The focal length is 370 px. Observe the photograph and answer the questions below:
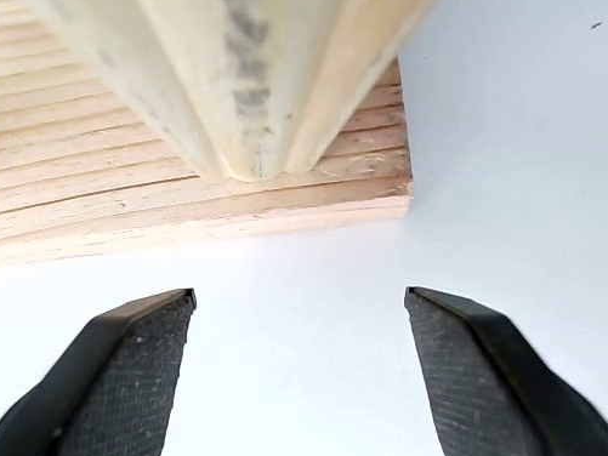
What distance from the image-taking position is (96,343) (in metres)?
0.061

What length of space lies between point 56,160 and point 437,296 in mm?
142

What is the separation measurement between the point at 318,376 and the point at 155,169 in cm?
9.9

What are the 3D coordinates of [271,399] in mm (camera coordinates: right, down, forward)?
(-13, 67, 135)

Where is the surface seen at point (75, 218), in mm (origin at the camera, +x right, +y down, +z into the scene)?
(-83, -3, 131)

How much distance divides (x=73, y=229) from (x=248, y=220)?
6.3cm

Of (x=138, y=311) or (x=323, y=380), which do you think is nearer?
(x=138, y=311)

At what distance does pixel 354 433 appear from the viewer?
129 millimetres

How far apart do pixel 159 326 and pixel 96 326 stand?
0.014m

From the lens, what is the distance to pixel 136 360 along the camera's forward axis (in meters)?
0.065

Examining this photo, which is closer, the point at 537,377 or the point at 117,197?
the point at 537,377

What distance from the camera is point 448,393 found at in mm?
75

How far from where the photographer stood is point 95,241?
0.134 meters

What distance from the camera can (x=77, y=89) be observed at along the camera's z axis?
14.9 cm

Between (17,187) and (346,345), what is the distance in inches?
5.48

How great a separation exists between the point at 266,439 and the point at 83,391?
0.098 meters

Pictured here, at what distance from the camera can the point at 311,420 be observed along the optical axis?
132 mm

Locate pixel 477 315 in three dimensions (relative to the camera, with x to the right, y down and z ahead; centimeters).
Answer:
(3.3, 1.7, 7.0)

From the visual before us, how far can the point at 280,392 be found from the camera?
13.6cm

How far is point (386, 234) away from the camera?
0.150 meters

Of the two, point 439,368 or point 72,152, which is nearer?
point 439,368

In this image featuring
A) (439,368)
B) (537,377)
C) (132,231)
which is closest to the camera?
(537,377)

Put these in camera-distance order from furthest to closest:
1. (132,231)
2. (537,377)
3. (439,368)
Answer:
(132,231)
(439,368)
(537,377)
